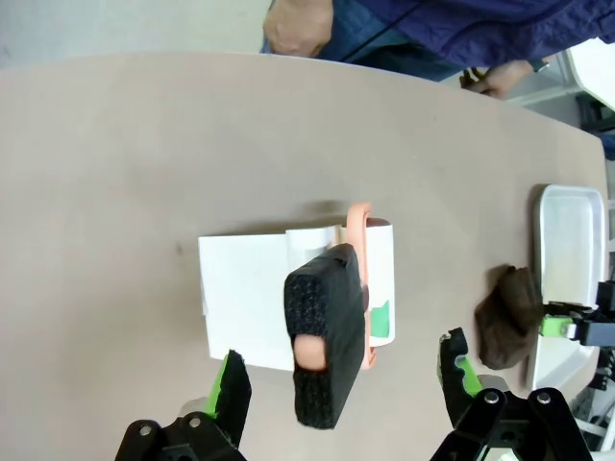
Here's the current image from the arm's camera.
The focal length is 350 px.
What's the camera depth reading for the surface at <179, 191>? Give it in centimeters. Return JSON. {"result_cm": 23.0}
What's the camera depth reading for the surface at <522, 196>? Give it in centimeters. Return JSON. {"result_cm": 37.3}
What's the camera depth reading for the surface at <54, 288>? Give it in centimeters. Return JSON. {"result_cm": 19.9}
What's the camera depth reading for the surface at <131, 341>? Give it in centimeters. Return JSON. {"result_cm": 22.2}
What's the camera depth reading for the surface at <231, 35>? Give it in centimeters. Return JSON. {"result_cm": 95.9}
